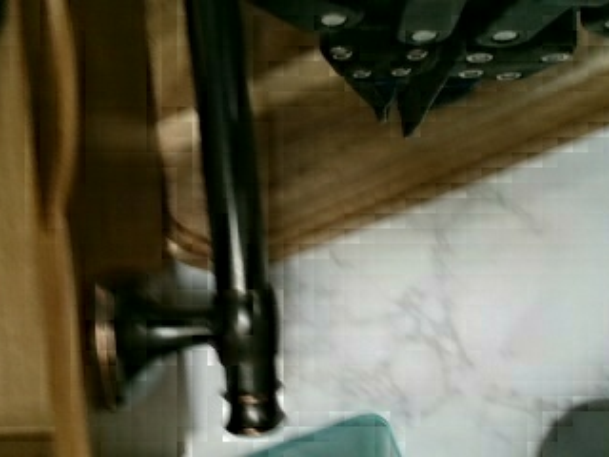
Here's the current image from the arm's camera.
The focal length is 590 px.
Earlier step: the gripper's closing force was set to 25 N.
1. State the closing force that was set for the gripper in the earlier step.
The gripper's closing force was set to 25 N.
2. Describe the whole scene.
A dark, glossy bar handle stands out in front of brown wooden surfaces, with a pale, grey-veined surface to the right. Black gripper fingers with metal fasteners reach in from the top. Part of a teal object shows at the bottom edge, and a dark rounded object is in the bottom right corner.
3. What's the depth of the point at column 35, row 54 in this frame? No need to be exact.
Somewhere near 0.21 metres.
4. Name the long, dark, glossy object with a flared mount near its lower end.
A bar handle
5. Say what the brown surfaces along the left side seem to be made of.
Wood
